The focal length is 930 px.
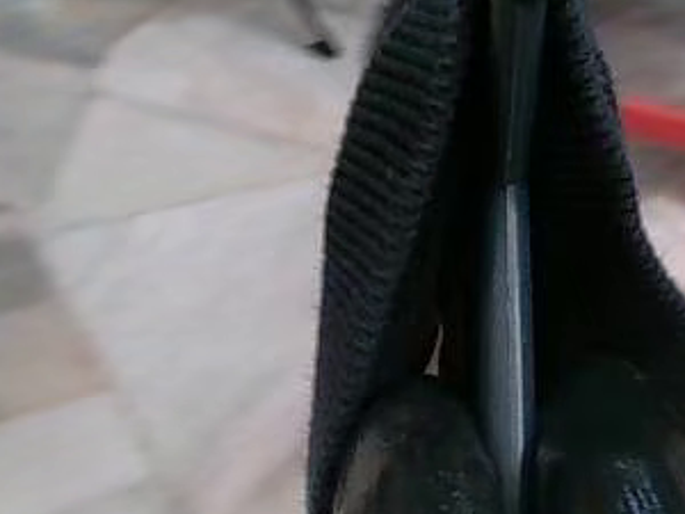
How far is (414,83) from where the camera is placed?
0.281 feet

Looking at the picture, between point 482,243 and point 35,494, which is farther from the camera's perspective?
point 35,494

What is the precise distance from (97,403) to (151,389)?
5.5 cm

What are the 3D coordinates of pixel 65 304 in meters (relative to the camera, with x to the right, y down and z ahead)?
(-0.291, 0.053, 1.006)

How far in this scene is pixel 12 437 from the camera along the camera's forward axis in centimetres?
91.8

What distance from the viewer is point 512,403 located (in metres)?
0.079

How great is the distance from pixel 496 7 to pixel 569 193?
0.019 m

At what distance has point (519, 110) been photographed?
0.083m

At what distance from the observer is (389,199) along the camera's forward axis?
87 millimetres

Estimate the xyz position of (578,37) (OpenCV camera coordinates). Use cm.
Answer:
(2.1, -1.9, 8.1)

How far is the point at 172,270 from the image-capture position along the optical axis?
102.8 centimetres

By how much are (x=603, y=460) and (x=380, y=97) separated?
4.1 cm

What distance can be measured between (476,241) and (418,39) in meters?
0.019

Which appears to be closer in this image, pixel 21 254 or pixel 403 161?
pixel 403 161

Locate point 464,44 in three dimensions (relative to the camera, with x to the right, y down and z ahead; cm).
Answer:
(1.1, -1.9, 8.3)

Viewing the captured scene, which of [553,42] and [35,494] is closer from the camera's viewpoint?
[553,42]

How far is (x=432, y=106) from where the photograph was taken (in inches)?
3.29

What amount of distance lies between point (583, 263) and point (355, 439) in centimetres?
3.0

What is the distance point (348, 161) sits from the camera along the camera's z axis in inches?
3.65

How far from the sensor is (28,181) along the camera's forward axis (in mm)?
1114

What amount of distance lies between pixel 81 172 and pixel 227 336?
29.2cm
